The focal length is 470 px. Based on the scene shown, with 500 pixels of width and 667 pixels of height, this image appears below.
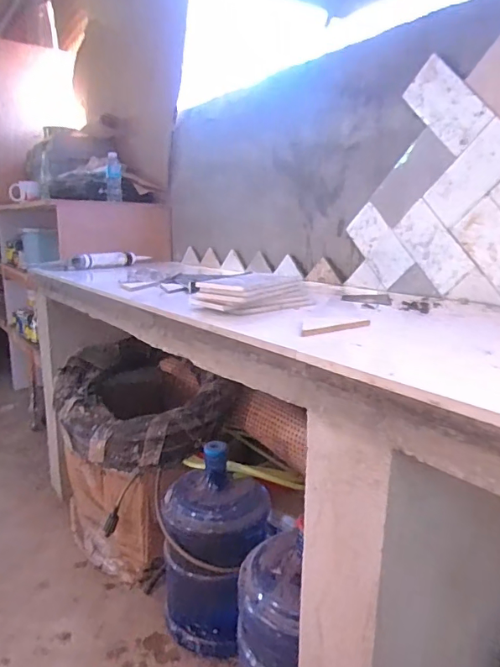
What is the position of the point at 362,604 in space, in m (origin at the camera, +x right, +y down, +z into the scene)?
(0.133, 0.320, 0.556)

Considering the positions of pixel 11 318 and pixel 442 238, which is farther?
pixel 11 318

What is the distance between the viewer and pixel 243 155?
1.522 metres

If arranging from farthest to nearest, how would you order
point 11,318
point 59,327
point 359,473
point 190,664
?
1. point 11,318
2. point 59,327
3. point 190,664
4. point 359,473

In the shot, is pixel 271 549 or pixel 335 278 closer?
pixel 271 549

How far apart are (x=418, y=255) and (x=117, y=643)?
117.5 centimetres

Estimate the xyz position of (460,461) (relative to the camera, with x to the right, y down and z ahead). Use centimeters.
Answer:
(19.3, 11.7, 43.1)

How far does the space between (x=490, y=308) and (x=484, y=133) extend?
1.095ft

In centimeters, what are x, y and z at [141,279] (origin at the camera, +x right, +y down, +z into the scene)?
(-28.5, -14.2, 123.4)

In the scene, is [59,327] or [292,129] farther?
[59,327]

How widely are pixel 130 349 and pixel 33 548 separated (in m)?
0.728

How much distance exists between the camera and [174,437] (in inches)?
49.11

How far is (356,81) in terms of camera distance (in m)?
1.137

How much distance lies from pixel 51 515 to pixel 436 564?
5.009 feet

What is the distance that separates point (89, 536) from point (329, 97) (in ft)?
4.974

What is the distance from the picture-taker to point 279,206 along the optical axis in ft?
4.649

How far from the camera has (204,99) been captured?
1.722 metres

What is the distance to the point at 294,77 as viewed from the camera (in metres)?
1.320

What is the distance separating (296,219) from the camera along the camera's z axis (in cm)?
135.9

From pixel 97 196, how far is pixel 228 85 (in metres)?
0.661

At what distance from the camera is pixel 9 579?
1421 millimetres

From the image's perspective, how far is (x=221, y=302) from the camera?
2.604 feet

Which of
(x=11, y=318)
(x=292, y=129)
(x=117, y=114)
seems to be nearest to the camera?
(x=292, y=129)
